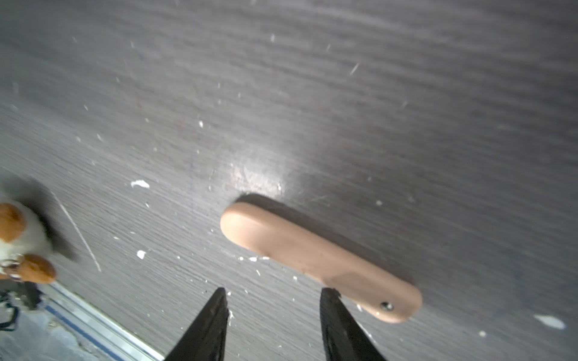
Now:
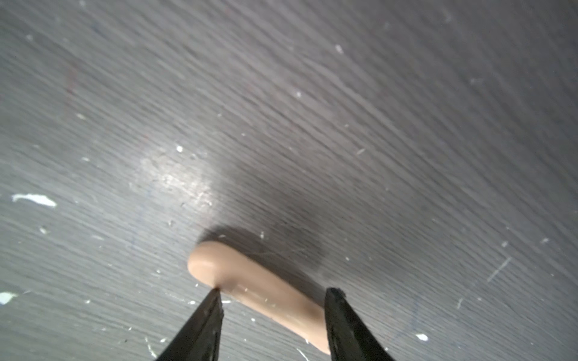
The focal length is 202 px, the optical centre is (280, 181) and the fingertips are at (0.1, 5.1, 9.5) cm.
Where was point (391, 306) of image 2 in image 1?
[469, 266]
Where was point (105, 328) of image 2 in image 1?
[192, 279]
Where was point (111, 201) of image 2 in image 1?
[173, 176]
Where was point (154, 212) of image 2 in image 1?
[198, 180]
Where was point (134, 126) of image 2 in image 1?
[172, 116]
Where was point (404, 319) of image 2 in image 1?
[500, 288]
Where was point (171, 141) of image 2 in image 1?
[195, 119]
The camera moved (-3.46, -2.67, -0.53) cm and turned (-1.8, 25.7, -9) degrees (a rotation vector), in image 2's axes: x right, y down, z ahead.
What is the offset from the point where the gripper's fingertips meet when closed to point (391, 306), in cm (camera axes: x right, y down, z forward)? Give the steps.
Same point in image 1: (469, 266)
Lens distortion: small
Without the rotation = (469, 266) rotated by (1.8, -25.7, 9) degrees = (332, 256)
Shift in x = 332 − 391 = -59 px
Pixels from centre = 332 − 280 = 52 px
Depth = (focal length × move right − pixels from centre × move ahead) / shift = (202 × (-3.46) − 52 × (-0.53)) / (-59) = (-698.92 − (-27.56)) / (-59) = -671.36 / (-59) = 11.4 cm
Right of the camera ≈ 6.3 cm
Down from the camera ≈ 6.6 cm
From the fingertips = (right, down, depth) − fingertips = (6.3, 6.6, 11.4) − (0.1, 5.1, 9.5) = (6.2, 1.5, 1.9) cm
Between the fingers? no
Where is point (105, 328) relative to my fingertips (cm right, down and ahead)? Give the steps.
Same point in image 1: (192, 279)
Lens distortion: small
Without the rotation = (192, 279) rotated by (1.8, -25.7, 9) degrees = (26, 281)
Shift in x = 26 − 105 = -79 px
Pixels from centre = 26 − 280 = -254 px
Depth = (focal length × move right − pixels from centre × move ahead) / shift = (202 × (-3.46) − (-254) × (-0.53)) / (-79) = (-698.92 − 134.62) / (-79) = -833.54 / (-79) = 10.6 cm
Right of the camera ≈ -9.2 cm
Down from the camera ≈ 7.2 cm
From the fingertips = (right, down, depth) − fingertips = (-9.2, 7.2, 10.6) − (0.1, 5.1, 9.5) = (-9.3, 2.1, 1.1) cm
Between the fingers? no
